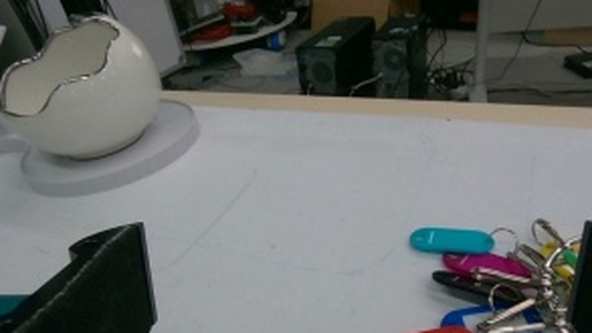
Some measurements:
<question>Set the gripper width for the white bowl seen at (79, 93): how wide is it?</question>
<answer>12.1 cm</answer>
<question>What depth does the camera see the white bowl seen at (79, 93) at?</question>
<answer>33.4 cm</answer>
